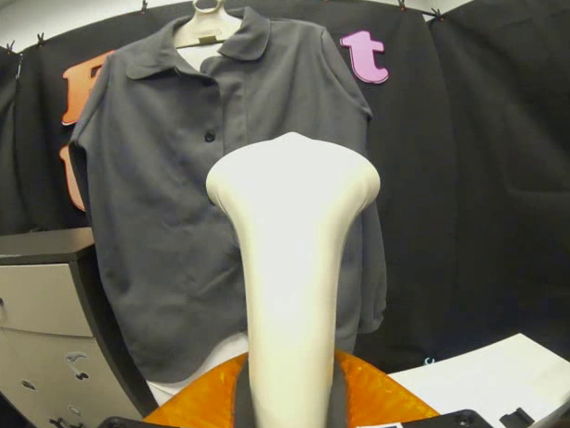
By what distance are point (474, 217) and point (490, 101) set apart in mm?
559

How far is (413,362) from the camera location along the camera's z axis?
3.863ft

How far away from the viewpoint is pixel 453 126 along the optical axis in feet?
3.649

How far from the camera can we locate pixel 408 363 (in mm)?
1178

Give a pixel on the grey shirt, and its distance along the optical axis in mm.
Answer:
(181,188), 401 mm

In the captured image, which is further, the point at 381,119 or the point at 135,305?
the point at 381,119

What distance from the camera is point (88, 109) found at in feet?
1.202

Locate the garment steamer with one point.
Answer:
(292, 272)

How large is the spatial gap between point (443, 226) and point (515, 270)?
377mm

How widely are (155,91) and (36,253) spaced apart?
0.363 metres

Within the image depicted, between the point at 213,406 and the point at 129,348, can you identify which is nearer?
the point at 213,406

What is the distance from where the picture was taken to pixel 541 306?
2.570ft

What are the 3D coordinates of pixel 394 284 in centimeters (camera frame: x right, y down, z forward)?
(44.0, 32.2, 113.6)

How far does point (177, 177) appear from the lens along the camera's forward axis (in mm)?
401

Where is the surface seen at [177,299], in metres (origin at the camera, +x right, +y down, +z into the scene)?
(-0.154, 0.139, 0.397)

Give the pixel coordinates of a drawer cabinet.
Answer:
[33,317]

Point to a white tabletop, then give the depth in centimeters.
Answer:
(485,386), 47.5 centimeters

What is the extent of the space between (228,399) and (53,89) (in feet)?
4.883

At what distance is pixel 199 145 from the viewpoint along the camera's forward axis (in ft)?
1.310

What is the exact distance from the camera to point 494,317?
3.179ft

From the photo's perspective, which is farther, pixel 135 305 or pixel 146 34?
pixel 146 34
